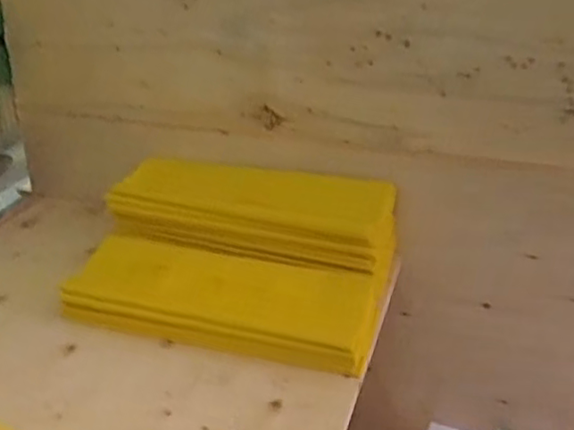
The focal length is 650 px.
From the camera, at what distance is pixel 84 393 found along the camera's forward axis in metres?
0.670

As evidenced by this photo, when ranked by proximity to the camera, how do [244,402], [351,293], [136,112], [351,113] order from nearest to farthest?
[244,402]
[351,293]
[351,113]
[136,112]

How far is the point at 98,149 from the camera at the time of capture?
3.472 ft

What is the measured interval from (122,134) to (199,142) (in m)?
0.146

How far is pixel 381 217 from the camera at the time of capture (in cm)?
83.2

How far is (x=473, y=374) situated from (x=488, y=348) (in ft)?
0.156

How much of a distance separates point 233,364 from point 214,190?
0.233m

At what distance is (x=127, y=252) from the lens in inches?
32.33

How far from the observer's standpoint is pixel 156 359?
72.2cm

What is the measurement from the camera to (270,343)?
2.322ft

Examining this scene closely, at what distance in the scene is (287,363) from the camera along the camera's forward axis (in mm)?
715

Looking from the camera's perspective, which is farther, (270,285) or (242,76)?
(242,76)

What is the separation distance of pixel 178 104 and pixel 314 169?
227mm

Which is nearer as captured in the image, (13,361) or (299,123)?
(13,361)

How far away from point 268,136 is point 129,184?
8.08 inches

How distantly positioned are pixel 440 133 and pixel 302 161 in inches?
7.76

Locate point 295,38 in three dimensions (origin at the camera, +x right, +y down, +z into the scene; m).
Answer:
(0.012, -0.237, 0.871)

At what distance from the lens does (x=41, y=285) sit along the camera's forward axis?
875 millimetres

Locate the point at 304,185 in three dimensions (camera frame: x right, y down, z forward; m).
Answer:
(0.024, -0.040, 0.869)

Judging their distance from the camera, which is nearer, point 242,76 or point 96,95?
point 242,76

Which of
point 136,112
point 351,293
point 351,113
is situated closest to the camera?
point 351,293

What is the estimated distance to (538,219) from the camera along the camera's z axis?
869mm

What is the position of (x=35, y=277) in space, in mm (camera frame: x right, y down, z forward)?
(-351, 87, 890)
